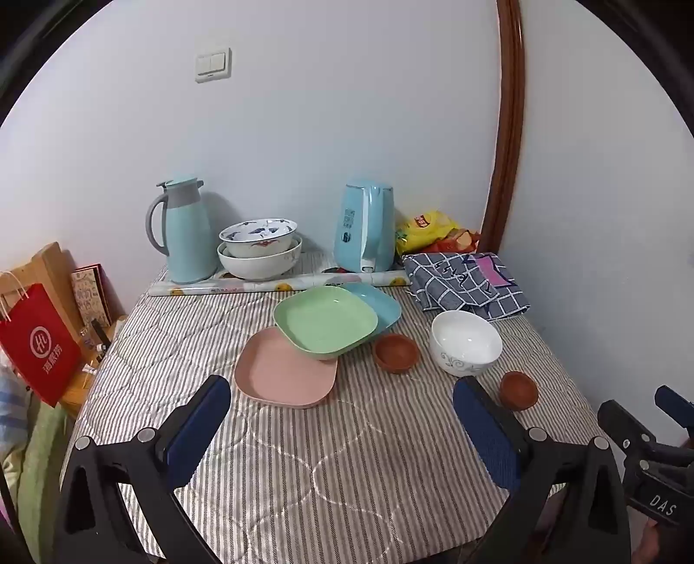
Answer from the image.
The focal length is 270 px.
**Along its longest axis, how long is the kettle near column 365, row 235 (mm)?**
approx. 196 millimetres

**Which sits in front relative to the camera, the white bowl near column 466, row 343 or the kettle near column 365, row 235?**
the white bowl

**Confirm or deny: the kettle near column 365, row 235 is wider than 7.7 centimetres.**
yes

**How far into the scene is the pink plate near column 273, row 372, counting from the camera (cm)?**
approx. 37.1 centimetres

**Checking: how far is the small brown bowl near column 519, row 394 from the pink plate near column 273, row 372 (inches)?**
approx. 15.0 inches

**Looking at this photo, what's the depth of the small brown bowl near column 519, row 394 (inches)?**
approx. 13.0 inches

